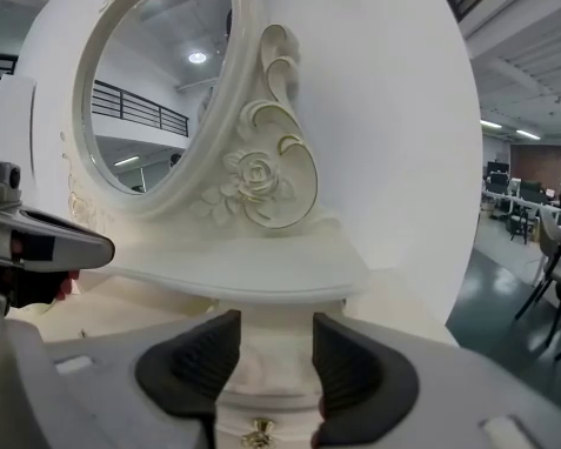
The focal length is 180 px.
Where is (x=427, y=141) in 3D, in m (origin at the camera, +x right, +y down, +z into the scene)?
(0.235, -0.132, 0.222)

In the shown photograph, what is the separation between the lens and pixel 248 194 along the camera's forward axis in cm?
24.1

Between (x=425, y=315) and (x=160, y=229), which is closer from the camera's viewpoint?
(x=425, y=315)

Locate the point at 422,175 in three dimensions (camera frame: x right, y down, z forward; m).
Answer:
(0.229, -0.079, 0.237)

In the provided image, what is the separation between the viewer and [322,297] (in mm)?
144

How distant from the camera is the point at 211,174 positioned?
25.4 cm

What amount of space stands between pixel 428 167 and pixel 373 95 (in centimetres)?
14.3

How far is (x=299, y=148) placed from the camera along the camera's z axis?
0.228 m

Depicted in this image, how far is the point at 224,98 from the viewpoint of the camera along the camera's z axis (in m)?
0.211

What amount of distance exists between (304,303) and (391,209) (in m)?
0.210

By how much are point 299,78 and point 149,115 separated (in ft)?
16.350

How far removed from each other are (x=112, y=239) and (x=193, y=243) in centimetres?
25.6

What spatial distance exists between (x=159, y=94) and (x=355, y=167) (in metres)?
4.916

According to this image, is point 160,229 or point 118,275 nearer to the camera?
point 118,275

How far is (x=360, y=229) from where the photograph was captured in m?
0.265

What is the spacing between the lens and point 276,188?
240 millimetres

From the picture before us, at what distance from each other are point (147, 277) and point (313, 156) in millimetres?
267

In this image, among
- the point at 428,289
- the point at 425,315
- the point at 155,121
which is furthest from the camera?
the point at 155,121

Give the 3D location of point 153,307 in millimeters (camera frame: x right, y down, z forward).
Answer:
(-218, 143, 249)

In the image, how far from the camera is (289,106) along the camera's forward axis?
0.713ft

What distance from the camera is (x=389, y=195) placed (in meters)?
0.248

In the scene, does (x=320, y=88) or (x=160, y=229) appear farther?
(x=160, y=229)

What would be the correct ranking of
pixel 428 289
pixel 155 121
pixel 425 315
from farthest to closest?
1. pixel 155 121
2. pixel 428 289
3. pixel 425 315
